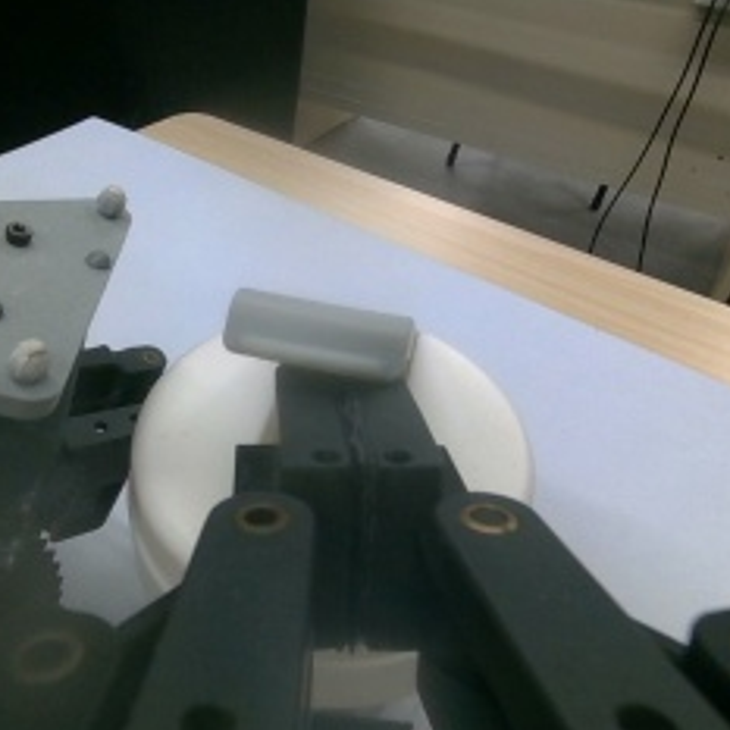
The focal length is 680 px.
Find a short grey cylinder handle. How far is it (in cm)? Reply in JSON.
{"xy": [321, 336], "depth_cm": 9.5}
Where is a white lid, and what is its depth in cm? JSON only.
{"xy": [496, 421], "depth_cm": 13.5}
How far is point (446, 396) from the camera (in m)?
0.140
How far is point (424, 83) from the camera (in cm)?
143.9
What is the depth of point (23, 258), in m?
0.115
